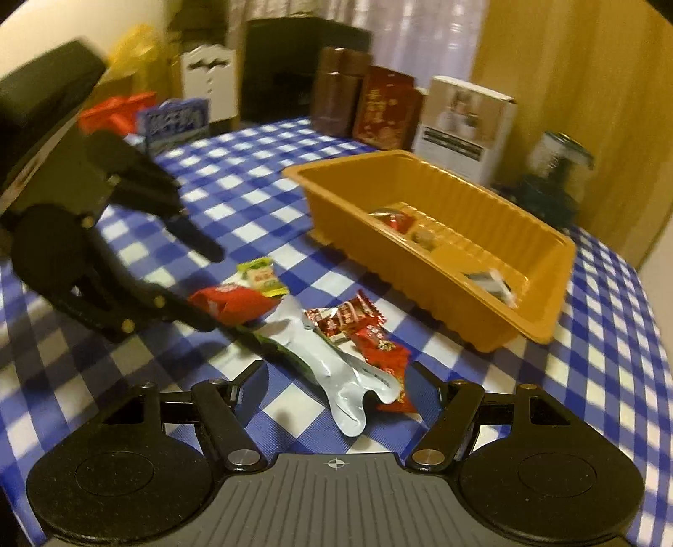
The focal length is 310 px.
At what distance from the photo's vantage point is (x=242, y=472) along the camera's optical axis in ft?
0.174

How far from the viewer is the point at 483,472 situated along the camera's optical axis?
4.9 centimetres

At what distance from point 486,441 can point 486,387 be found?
2.05 inches

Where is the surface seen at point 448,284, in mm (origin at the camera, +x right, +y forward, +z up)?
(81, 217, 5)

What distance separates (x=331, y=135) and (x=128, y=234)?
0.465 metres

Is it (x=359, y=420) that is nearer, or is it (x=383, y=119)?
(x=359, y=420)

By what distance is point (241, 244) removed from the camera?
0.971ft

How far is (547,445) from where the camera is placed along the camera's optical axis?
5.3 cm

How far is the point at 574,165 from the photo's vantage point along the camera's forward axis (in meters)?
0.367

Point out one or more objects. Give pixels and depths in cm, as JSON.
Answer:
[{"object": "red bag", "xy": [114, 112], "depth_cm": 79.6}, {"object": "silver pouch", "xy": [337, 370], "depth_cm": 18.1}, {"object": "blue packet", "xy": [177, 122], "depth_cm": 76.2}]

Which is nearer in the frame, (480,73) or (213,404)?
(213,404)

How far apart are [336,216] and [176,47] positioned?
6.845 ft

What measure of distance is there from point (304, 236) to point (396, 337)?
14.8cm

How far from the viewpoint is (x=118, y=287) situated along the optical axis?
13.7 centimetres

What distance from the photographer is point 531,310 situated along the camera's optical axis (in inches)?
9.15

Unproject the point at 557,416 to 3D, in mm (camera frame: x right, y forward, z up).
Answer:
(60, 65, -34)

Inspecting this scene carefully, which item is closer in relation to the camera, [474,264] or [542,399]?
[542,399]

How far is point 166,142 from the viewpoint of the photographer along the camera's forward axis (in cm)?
77.1
